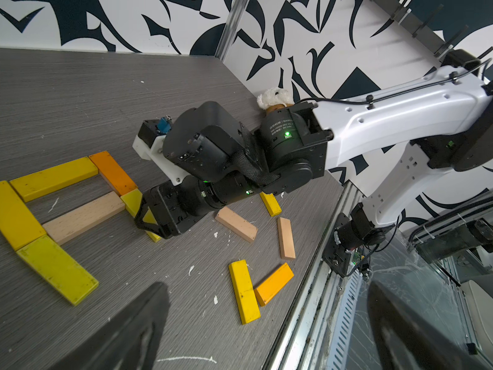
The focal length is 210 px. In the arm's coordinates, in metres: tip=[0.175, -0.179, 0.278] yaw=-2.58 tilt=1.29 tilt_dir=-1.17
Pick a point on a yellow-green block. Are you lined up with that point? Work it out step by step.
Yellow-green block: at (42, 253)
Where the gripper would land, going straight down: (161, 360)
Error right in the picture ≈ -0.168 m
Error up in the picture ≈ 0.084 m
Picture right, in the arm's axes = (cos(yaw), sin(yaw)) = (cos(-2.58), sin(-2.58)) = (-0.846, -0.533)
Picture up, in the arm's axes = (-sin(yaw), cos(yaw)) = (0.533, -0.846)
Move = error right × picture right + error up × picture up = -0.168 × (-0.846, -0.533) + 0.084 × (0.533, -0.846) = (0.187, 0.018) m
Target = tip + move = (0.175, -0.179) + (0.187, 0.018) = (0.362, -0.161) m
Length of the move = √(0.187² + 0.018²) = 0.188 m
Lined up (within 0.02 m)? 0.188 ≥ 0.02, so no
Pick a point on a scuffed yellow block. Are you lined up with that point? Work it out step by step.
Scuffed yellow block: at (249, 312)
Where the gripper would land, going straight down: (161, 360)
Error right in the picture ≈ 0.116 m
Error up in the picture ≈ 0.060 m
Picture right, in the arm's axes = (cos(yaw), sin(yaw)) = (cos(-2.58), sin(-2.58)) = (-0.846, -0.533)
Picture up, in the arm's axes = (-sin(yaw), cos(yaw)) = (0.533, -0.846)
Move = error right × picture right + error up × picture up = 0.116 × (-0.846, -0.533) + 0.060 × (0.533, -0.846) = (-0.066, -0.113) m
Target = tip + move = (0.175, -0.179) + (-0.066, -0.113) = (0.109, -0.292) m
Length of the move = √((-0.066)² + (-0.113)²) = 0.131 m
Lined up (within 0.02 m)? 0.131 ≥ 0.02, so no
